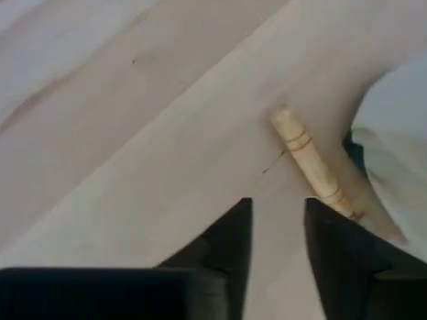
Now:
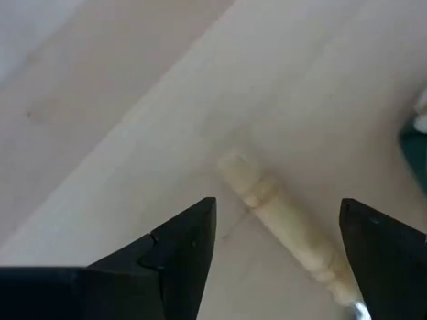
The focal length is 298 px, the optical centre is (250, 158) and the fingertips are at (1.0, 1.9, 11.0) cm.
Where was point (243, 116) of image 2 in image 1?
[290, 85]
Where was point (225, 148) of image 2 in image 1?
[276, 106]
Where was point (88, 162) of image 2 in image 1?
[177, 103]
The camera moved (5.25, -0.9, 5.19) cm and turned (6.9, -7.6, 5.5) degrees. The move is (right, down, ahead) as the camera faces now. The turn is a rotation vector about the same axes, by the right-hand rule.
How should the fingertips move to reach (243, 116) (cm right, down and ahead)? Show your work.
In image 1: (290, 85)
Lens distortion: small
Without the rotation = (290, 85) rotated by (-6.9, 7.6, -5.5) degrees = (324, 115)
Parallax in x = 324 - 243 = 81 px
Pixels from centre = 324 - 250 = 74 px
Depth = (focal length * move right - pixels from centre * move ahead) / parallax = (298 * 5.25 - 74 * 5.19) / 81 = (1564.5 - 384.06) / 81 = 1180.44 / 81 = 14.6 cm
Right of the camera = (x - centre x) * depth / focal length = (243 - 250) * 14.6 / 298 = -0.3 cm
Down from the camera = (y - centre y) * depth / focal length = (116 - 158) * 14.6 / 298 = -2.1 cm
Offset = (right, down, depth) - fingertips = (-0.3, -2.1, 14.6) - (1.0, 1.9, 11.0) = (-1.3, -4.0, 3.6) cm
Would closing now pinch that exact spot? no
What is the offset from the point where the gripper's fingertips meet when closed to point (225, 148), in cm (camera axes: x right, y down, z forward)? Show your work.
In image 1: (276, 106)
Lens distortion: small
Without the rotation = (276, 106) rotated by (-6.9, 7.6, -5.5) degrees = (312, 138)
Parallax in x = 312 - 225 = 87 px
Pixels from centre = 312 - 250 = 62 px
Depth = (focal length * move right - pixels from centre * move ahead) / parallax = (298 * 5.25 - 62 * 5.19) / 87 = (1564.5 - 321.78) / 87 = 1242.72 / 87 = 14.3 cm
Right of the camera = (x - centre x) * depth / focal length = (225 - 250) * 14.3 / 298 = -1.2 cm
Down from the camera = (y - centre y) * depth / focal length = (148 - 158) * 14.3 / 298 = -0.5 cm
Offset = (right, down, depth) - fingertips = (-1.2, -0.5, 14.3) - (1.0, 1.9, 11.0) = (-2.2, -2.4, 3.3) cm
Would closing now pinch that exact spot? no
